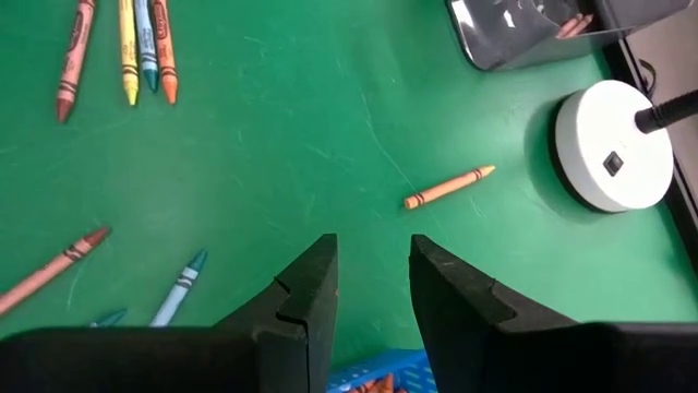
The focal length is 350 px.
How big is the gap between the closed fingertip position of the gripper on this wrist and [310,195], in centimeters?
15.0

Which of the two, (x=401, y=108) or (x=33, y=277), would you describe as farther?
(x=401, y=108)

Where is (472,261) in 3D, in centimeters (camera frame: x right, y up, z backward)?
(10.1, -5.5, -28.5)

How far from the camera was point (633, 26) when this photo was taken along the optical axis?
1.020 ft

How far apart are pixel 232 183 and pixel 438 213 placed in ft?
0.52

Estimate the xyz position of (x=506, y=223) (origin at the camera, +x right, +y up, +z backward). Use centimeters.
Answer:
(13.6, -2.5, -30.2)

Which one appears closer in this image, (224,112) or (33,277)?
(33,277)

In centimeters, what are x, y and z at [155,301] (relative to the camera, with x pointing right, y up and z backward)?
(-11.5, -6.5, -21.1)

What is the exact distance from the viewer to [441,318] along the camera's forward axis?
8.1cm

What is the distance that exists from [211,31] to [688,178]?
47.3 centimetres

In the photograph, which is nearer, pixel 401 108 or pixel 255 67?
pixel 255 67

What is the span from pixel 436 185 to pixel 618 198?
0.17m

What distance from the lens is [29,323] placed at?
191 millimetres

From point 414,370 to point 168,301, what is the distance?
15.9 cm

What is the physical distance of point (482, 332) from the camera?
0.208ft

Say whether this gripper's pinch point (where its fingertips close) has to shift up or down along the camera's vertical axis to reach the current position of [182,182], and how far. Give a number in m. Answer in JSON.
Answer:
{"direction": "up", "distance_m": 0.025}

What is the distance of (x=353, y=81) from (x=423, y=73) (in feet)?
0.22

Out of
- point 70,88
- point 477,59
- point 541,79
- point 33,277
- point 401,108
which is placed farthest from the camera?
point 541,79

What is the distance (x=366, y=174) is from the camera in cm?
27.0

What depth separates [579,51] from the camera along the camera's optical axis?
34.5 centimetres

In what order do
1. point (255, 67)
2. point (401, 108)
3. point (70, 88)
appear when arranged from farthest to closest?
point (401, 108) > point (255, 67) > point (70, 88)

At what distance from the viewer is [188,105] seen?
239 millimetres

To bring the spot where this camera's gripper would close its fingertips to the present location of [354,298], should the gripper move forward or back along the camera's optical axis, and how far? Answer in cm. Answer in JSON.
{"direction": "forward", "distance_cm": 14.0}

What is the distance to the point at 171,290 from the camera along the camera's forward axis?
0.21 meters

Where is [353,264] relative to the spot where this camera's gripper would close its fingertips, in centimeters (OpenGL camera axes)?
(-0.6, -3.2, -14.5)

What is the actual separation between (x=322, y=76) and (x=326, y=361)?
9.13 inches

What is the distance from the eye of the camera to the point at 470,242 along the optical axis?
287 mm
